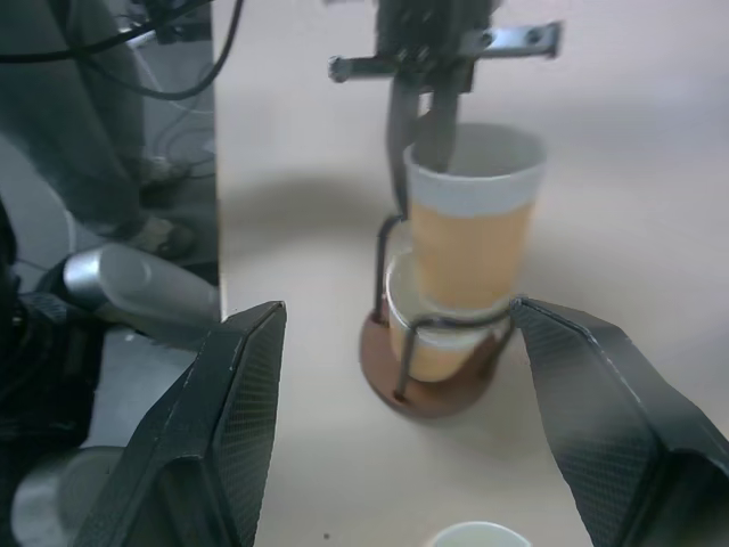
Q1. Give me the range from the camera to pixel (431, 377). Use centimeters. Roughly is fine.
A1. 32 centimeters

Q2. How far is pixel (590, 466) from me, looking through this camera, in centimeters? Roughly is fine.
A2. 7 centimeters

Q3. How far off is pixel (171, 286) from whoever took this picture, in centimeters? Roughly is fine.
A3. 56 centimeters

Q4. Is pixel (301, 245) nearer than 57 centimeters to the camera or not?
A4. yes

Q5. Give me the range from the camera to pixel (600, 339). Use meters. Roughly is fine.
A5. 0.07 meters

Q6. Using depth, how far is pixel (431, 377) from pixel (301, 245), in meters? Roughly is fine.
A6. 0.16 meters

